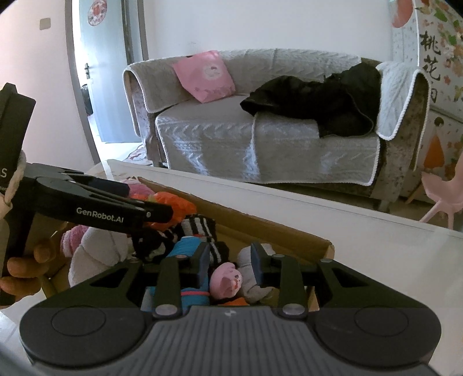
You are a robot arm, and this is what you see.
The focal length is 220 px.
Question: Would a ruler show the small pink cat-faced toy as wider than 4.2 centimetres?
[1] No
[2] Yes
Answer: 1

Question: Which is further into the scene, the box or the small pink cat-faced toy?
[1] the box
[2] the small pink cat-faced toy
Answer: 1

